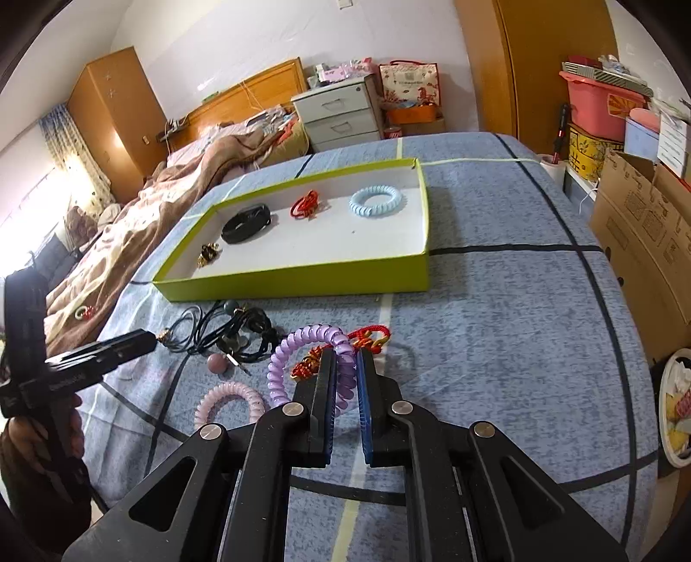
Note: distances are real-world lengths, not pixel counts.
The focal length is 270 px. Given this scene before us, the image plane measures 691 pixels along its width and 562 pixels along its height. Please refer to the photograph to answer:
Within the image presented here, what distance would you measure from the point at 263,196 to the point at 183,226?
0.217m

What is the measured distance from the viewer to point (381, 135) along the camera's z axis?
1261 mm

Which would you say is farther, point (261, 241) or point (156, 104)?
point (156, 104)

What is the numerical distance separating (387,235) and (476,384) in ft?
0.455

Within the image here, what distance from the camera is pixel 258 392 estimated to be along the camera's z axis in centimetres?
15.4

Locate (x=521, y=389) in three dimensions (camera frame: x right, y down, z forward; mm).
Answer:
(91, 51, 107)

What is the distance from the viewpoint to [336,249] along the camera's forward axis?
0.223 m

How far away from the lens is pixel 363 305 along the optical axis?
6.98 inches

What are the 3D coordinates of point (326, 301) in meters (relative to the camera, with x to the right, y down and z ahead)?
(-0.012, 0.008, 0.189)

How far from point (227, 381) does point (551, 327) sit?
0.213 metres

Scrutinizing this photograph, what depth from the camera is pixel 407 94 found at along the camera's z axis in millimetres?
1210

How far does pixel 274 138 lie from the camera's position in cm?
116.3

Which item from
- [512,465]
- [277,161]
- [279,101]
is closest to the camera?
[512,465]

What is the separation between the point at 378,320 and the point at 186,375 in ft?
0.506

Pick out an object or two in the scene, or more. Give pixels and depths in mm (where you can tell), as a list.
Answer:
- worktop (497, 324): 136 mm
- purple coil hair tie (302, 346)
- red knotted charm (372, 337)

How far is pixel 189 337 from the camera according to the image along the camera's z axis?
20.6 cm

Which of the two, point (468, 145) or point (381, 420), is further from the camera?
point (468, 145)

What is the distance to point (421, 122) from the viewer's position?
1.286 m
